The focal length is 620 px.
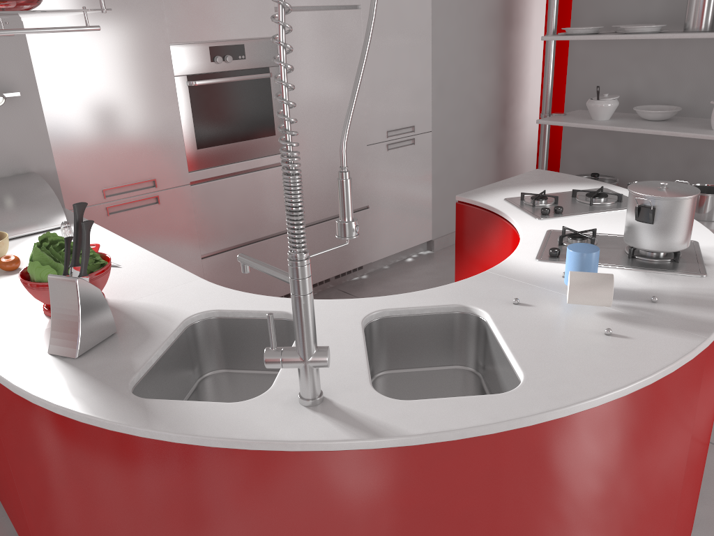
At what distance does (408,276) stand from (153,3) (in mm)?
2192

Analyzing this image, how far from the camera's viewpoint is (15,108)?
97.1 inches

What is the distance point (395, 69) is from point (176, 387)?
2.82 metres

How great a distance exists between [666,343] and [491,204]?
1.15m

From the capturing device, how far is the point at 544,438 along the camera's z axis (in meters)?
1.17

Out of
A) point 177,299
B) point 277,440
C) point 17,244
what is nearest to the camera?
point 277,440

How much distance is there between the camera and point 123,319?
5.25ft

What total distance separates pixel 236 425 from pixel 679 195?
1.33 metres

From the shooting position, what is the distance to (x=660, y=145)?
406cm

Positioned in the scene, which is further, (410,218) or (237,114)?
(410,218)

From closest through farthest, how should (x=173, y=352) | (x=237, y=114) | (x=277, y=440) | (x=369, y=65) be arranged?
1. (x=277, y=440)
2. (x=173, y=352)
3. (x=237, y=114)
4. (x=369, y=65)

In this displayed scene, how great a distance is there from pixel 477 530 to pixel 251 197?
95.8 inches

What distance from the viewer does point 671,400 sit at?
1323 mm

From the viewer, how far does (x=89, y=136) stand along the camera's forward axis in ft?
8.80

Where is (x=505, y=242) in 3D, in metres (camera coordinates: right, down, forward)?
(0.56, -0.10, 2.34)

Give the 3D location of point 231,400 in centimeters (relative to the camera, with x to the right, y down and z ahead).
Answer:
(-32, 33, 156)

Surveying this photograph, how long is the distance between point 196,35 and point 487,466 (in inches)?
97.8

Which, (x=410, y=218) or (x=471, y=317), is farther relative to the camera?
(x=410, y=218)

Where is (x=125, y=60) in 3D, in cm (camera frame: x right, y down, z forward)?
(-101, -91, 271)

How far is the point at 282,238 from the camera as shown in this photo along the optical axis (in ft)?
11.6

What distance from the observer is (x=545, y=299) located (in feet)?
5.25

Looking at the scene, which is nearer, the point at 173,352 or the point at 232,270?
the point at 173,352

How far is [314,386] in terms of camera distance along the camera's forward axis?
46.8 inches
